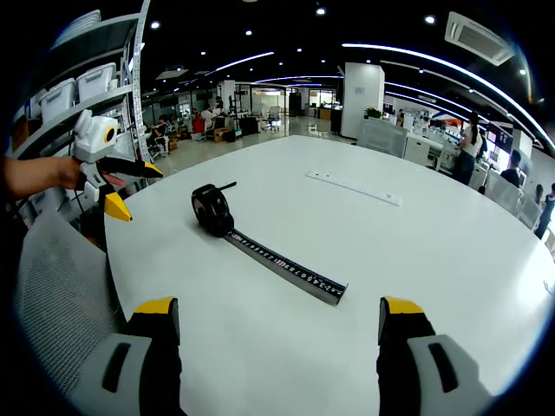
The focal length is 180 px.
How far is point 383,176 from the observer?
0.585 metres

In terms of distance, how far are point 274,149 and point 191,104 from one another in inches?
240.29

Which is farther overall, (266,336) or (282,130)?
(282,130)

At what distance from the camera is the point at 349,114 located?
15.456ft

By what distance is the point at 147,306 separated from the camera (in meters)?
0.076

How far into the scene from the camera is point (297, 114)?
5.590 meters

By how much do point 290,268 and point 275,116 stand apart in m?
6.079

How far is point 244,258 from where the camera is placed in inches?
11.18

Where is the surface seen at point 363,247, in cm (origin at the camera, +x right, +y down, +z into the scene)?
(14.8, 5.8, 30.0)

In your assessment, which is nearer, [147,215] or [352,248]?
[352,248]

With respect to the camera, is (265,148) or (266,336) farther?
(265,148)

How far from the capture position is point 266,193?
0.461 metres

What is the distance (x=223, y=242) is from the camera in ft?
1.036

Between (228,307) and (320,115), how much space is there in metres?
6.623

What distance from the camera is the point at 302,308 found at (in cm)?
21.2

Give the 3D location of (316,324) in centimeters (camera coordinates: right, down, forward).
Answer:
(4.4, 13.4, 19.2)

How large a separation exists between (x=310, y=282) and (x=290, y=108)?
251.96 inches
